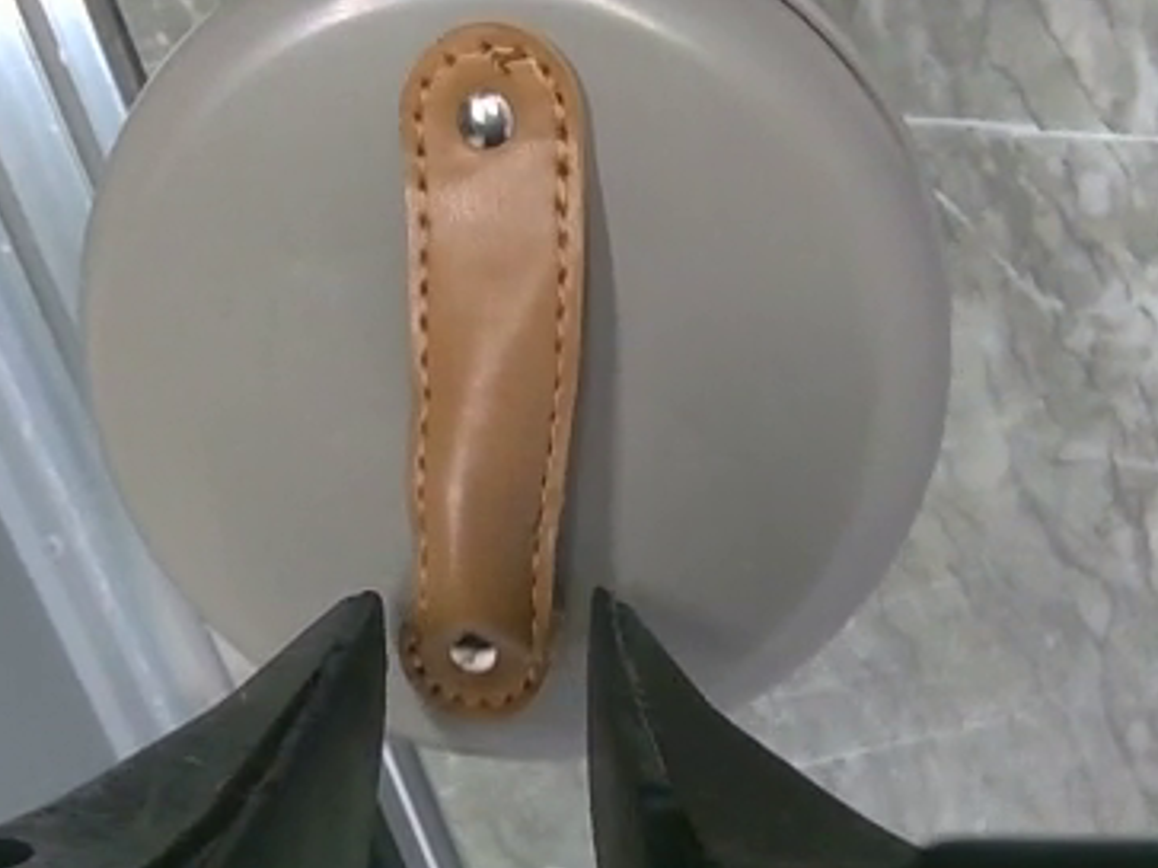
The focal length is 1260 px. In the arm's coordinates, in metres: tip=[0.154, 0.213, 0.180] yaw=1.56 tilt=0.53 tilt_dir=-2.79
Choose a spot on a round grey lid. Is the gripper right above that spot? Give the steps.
Round grey lid: pixel (757, 349)
Going straight down, the gripper lands at: (479, 624)
Error right in the picture ≈ 0.030 m
Error up in the picture ≈ 0.034 m
Picture right, in the arm's axes = (cos(yaw), sin(yaw)) = (cos(1.56), sin(1.56)) = (0.011, 1.000)
Picture up, in the arm's axes = (-sin(yaw), cos(yaw)) = (-1.000, 0.011)
Move = error right × picture right + error up × picture up = 0.030 × (0.011, 1.000) + 0.034 × (-1.000, 0.011) = (-0.034, 0.030) m
New position = tip + move = (0.154, 0.213) + (-0.034, 0.030) = (0.120, 0.243) m
Length of the move = √((-0.034)² + 0.030²) = 0.045 m
Lined up (within 0.02 m)? 0.045 ≥ 0.02, so no
